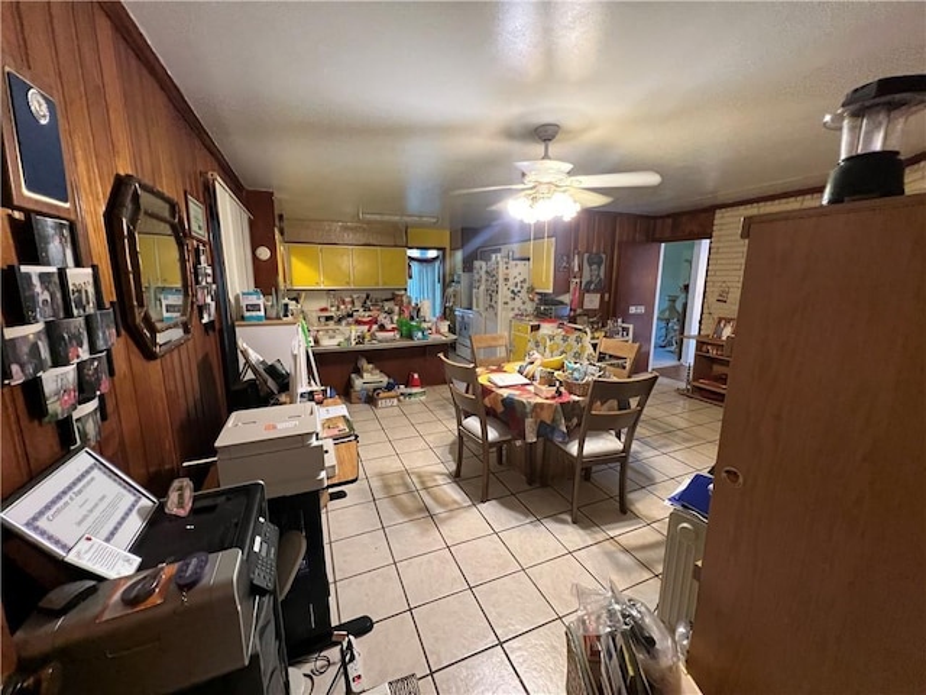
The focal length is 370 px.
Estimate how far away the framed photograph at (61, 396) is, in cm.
78.1
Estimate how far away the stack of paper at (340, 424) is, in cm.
207.6
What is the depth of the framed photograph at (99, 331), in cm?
93.8
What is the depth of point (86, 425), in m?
0.891
